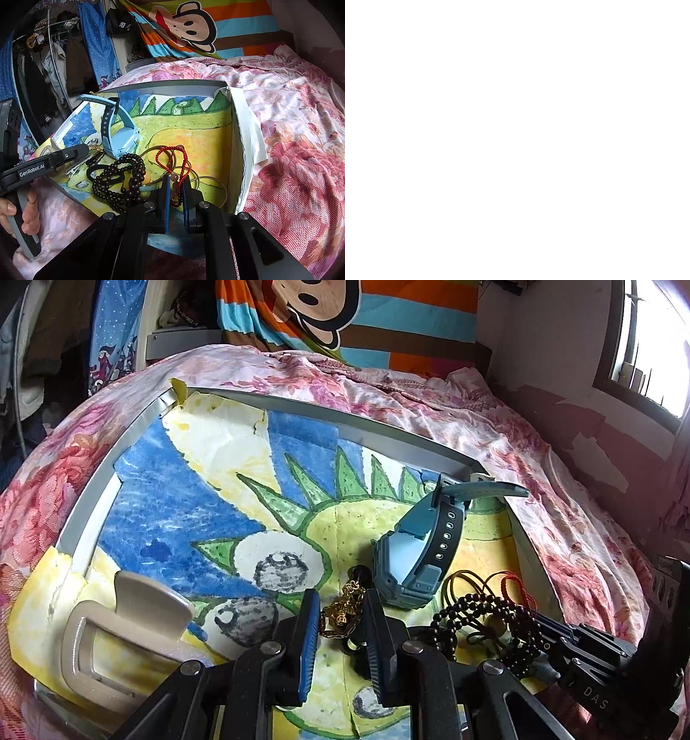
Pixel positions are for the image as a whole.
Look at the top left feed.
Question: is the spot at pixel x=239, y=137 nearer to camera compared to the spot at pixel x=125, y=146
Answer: yep

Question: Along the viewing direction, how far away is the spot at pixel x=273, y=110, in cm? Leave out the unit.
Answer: 22.3

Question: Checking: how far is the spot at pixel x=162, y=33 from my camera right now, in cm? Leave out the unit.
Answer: 96.2

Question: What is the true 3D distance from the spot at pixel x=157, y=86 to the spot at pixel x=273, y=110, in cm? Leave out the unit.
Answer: 26.1

